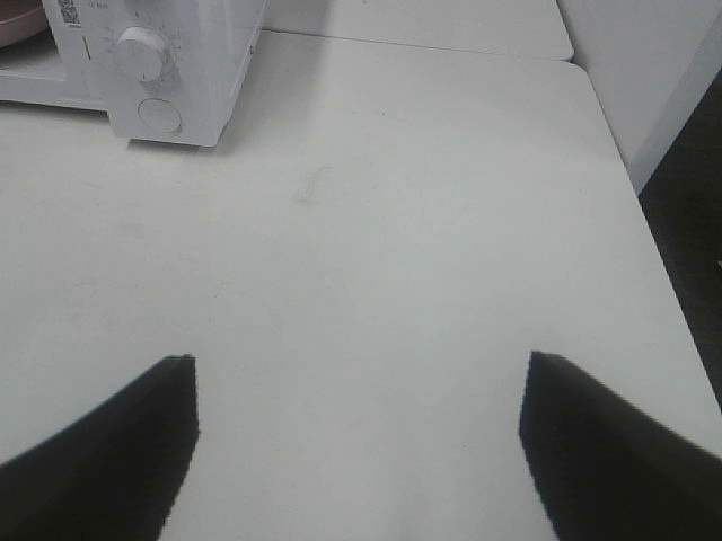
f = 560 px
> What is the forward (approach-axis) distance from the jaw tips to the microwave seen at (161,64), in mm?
~347 mm
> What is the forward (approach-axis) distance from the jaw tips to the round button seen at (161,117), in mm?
~387 mm
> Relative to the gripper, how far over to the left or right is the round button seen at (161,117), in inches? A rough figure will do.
left by 6 in
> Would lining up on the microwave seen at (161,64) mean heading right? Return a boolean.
false
